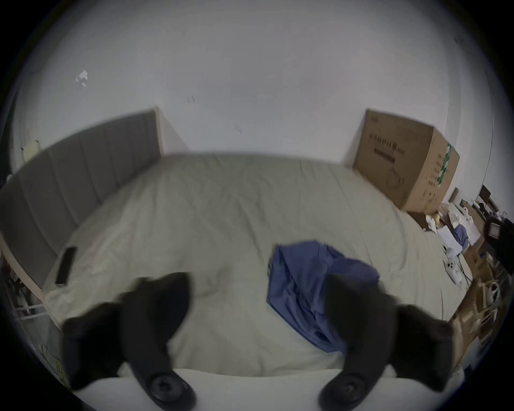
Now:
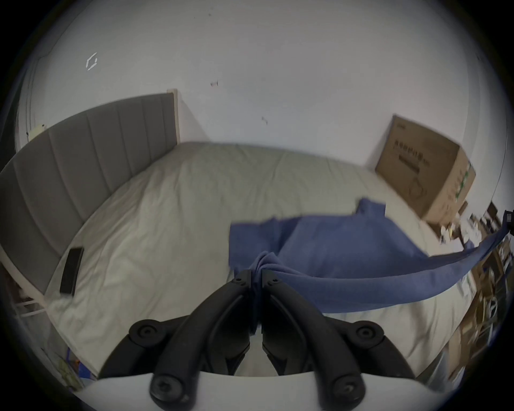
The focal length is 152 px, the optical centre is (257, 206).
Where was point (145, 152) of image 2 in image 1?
[130, 165]
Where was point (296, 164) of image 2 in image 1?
[266, 167]
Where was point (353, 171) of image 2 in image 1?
[326, 169]
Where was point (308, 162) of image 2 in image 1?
[279, 164]
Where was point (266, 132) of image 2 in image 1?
[240, 140]
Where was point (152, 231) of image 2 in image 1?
[132, 230]
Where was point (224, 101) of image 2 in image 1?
[200, 114]
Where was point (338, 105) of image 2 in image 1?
[308, 108]
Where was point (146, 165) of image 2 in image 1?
[132, 177]
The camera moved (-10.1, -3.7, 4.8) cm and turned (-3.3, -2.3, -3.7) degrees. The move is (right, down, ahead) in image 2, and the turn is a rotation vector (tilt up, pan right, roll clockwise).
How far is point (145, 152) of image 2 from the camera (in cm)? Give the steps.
In image 1: (130, 165)
Lens distortion: too large to triangulate
Depth ≈ 59.2 cm
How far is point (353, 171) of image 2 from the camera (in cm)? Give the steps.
In image 1: (326, 169)
Lens distortion: too large to triangulate
Depth ≈ 80.2 cm
